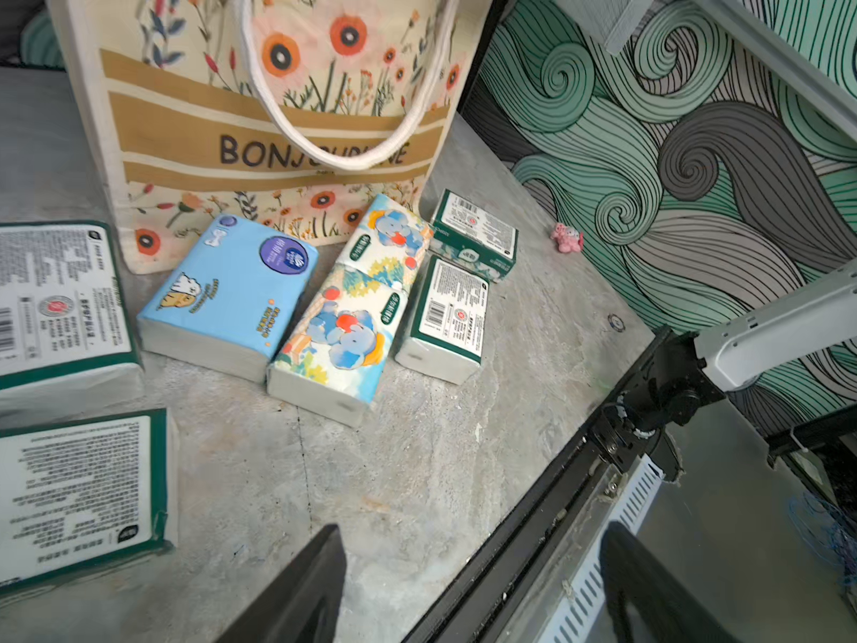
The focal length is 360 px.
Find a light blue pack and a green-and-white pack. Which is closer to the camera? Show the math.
Light blue pack: pixel (231, 293), depth ~ 32.3 cm
Green-and-white pack: pixel (474, 239), depth ~ 53.9 cm
Compare the depths: 32.3 < 53.9
Answer: light blue pack
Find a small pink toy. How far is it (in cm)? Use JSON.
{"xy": [567, 237], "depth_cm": 73.5}
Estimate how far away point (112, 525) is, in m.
0.214
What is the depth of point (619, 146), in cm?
75.7
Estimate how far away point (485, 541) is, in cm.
37.3
